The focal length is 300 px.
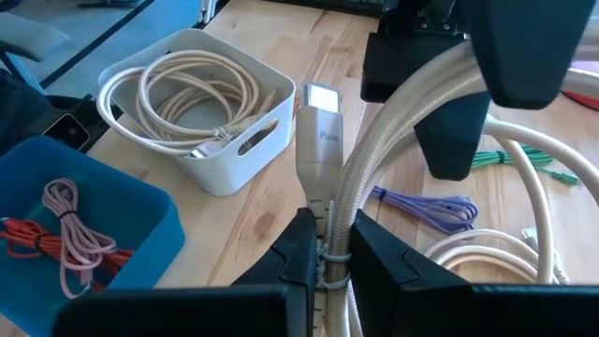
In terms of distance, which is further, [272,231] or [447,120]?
[272,231]

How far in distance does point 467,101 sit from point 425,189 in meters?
0.241

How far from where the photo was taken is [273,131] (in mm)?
333

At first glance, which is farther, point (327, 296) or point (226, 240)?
point (226, 240)

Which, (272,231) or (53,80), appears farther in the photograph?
(53,80)

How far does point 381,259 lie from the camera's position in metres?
0.068

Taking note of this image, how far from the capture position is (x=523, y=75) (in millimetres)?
68

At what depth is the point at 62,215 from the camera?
11.05 inches

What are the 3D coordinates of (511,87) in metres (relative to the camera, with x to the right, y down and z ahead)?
(0.047, -0.019, 0.068)

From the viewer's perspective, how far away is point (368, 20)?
0.550 meters

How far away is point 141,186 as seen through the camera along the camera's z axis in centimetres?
28.2

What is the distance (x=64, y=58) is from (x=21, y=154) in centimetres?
202.8

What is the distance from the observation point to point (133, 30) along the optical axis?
1.975 m

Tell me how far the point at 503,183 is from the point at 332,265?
1.089ft

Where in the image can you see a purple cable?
[430, 203]

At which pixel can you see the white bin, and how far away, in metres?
(202, 118), 0.396 metres

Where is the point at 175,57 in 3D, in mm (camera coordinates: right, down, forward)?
(-156, -135, 362)

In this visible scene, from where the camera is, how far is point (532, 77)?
6.8 cm

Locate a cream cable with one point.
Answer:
(402, 140)

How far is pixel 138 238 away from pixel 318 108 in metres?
0.289
